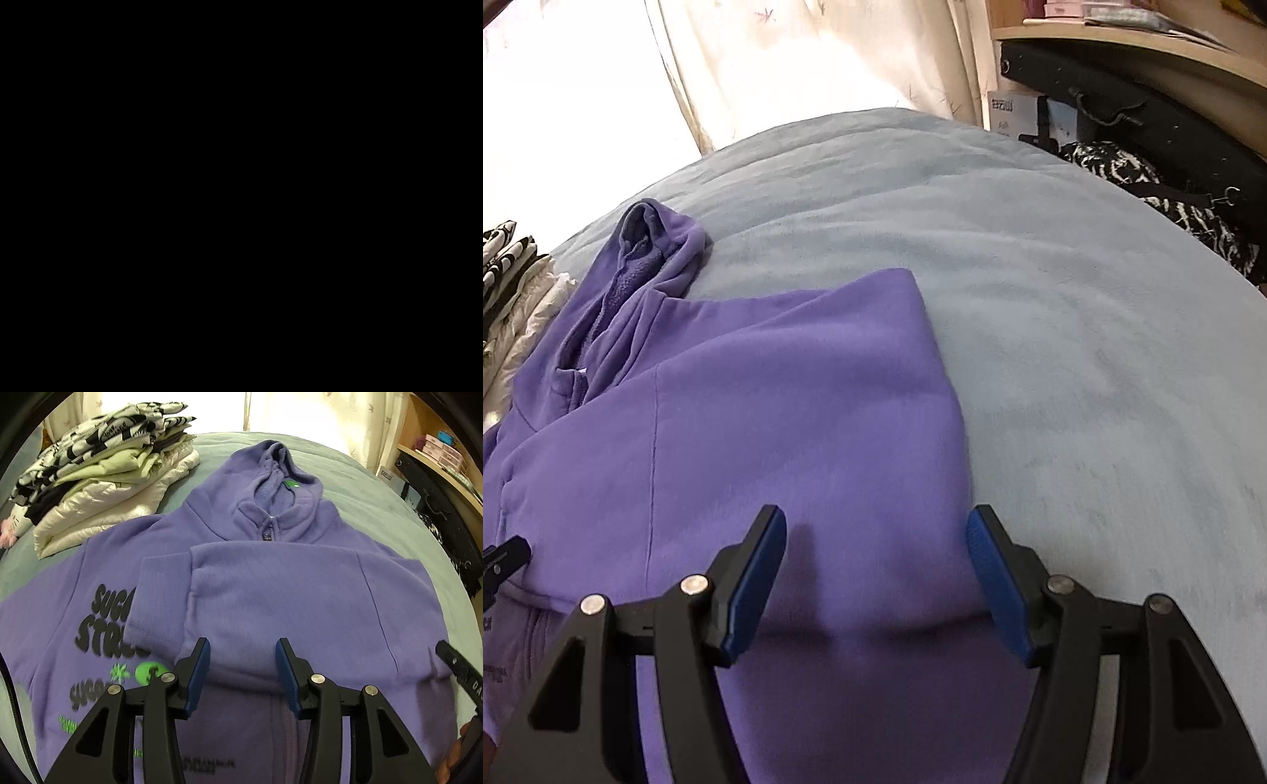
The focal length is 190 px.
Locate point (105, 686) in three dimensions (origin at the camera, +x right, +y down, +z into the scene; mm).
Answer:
(-102, 68, 102)

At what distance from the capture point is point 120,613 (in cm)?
14.0

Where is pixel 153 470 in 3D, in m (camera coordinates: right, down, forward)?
(-0.113, -0.164, 0.181)

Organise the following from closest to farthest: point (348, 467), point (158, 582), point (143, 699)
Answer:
point (143, 699) < point (158, 582) < point (348, 467)

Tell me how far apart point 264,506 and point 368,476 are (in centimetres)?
58.1

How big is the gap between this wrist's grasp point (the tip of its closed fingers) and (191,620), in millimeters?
40

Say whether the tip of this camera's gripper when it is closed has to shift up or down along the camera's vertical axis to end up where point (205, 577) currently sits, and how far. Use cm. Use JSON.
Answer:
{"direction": "up", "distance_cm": 5.1}

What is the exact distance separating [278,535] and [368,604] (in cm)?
12.5

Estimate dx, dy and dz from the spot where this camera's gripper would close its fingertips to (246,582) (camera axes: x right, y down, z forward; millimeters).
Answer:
(6, -47, 27)

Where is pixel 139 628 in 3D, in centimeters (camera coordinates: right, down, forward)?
(-7.4, 2.3, 12.1)

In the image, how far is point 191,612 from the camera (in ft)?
0.452

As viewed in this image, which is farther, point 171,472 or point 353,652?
point 171,472

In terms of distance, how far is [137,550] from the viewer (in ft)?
0.581

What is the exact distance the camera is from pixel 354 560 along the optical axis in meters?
0.182

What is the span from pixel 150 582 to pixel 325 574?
0.159m

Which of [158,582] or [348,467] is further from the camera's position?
[348,467]

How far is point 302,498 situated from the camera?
8.86 inches

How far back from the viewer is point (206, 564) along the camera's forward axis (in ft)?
0.531

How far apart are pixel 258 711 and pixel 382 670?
4.42 inches

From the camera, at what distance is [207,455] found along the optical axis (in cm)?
38.3

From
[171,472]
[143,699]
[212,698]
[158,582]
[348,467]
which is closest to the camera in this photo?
[143,699]

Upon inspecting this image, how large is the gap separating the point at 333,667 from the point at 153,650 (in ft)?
0.426

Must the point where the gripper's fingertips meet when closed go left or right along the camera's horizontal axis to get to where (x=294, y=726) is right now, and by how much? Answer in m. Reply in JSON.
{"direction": "right", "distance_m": 0.036}

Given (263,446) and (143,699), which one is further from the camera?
(263,446)

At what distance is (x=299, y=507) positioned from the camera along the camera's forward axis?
210 mm

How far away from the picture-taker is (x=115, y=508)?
7.35 inches

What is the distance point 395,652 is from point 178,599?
0.667 feet
